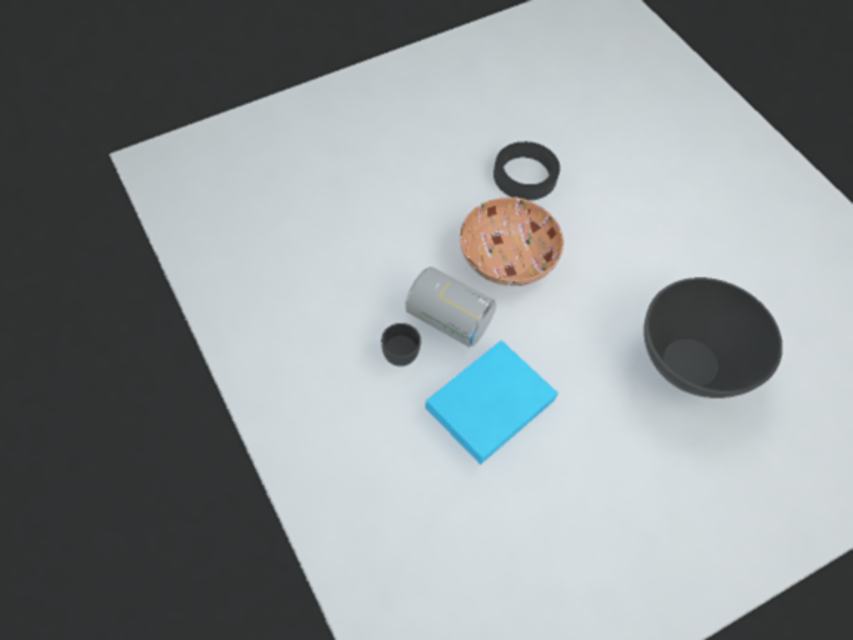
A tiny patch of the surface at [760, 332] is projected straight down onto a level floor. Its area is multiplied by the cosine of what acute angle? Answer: ~69 deg
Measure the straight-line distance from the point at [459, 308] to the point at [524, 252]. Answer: ~8 inches
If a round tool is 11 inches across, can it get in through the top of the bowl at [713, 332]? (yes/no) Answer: No
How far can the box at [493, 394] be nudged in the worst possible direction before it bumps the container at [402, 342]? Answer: ~2 inches
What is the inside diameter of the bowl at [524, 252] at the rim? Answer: ~6 inches
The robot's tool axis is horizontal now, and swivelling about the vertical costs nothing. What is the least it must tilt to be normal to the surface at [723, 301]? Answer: ~23 deg
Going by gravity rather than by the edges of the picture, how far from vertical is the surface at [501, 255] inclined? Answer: ~90 deg
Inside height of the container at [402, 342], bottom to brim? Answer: ~1 inch
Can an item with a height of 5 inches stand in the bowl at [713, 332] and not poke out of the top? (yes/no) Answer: No
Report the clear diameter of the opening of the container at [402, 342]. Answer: ~2 inches
